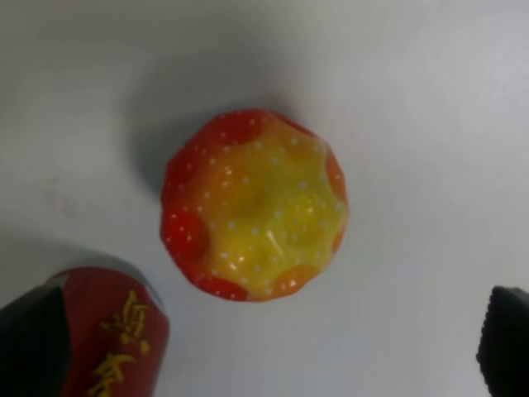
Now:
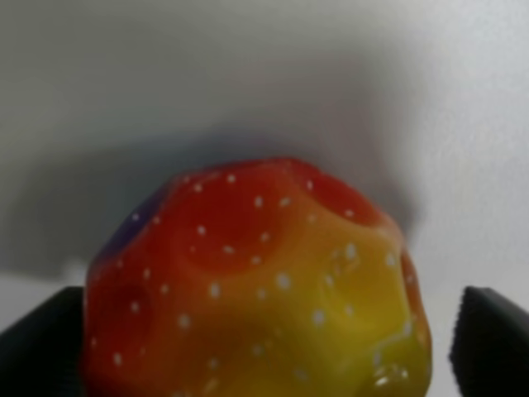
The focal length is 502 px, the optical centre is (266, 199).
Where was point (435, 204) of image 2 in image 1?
[368, 165]
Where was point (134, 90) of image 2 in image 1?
[191, 91]
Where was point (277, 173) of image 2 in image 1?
[259, 114]
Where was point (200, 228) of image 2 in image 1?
[221, 134]
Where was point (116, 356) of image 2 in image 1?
[180, 185]
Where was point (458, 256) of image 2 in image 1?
[388, 203]
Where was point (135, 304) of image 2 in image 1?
[191, 166]
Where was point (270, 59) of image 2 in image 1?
[264, 73]
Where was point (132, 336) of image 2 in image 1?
[189, 177]
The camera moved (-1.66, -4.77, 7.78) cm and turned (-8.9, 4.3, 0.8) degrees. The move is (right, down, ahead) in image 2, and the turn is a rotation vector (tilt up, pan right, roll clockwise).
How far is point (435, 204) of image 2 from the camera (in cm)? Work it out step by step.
In image 1: (368, 165)
Lens distortion: small
With the camera's turn undone = (368, 165) rotated by (8.9, -4.3, -0.8) degrees = (330, 85)
Parallax in y = 85 - 204 = -119 px
Pixels from centre = 85 - 199 = -114 px
Depth = (focal length * move down - pixels from centre * move ahead) / parallax = (502 * (-4.77) - (-114) * 7.78) / (-119) = (-2394.54 - (-886.92)) / (-119) = -1507.62 / (-119) = 12.7 cm
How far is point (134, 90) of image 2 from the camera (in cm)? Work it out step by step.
In image 1: (191, 91)
Lens distortion: small
With the camera's turn undone = (191, 91) rotated by (8.9, -4.3, -0.8) degrees = (145, 5)
Parallax in y = 5 - 90 = -85 px
Pixels from centre = 5 - 199 = -194 px
Depth = (focal length * move down - pixels from centre * move ahead) / parallax = (502 * (-4.77) - (-194) * 7.78) / (-85) = (-2394.54 - (-1509.32)) / (-85) = -885.22 / (-85) = 10.4 cm
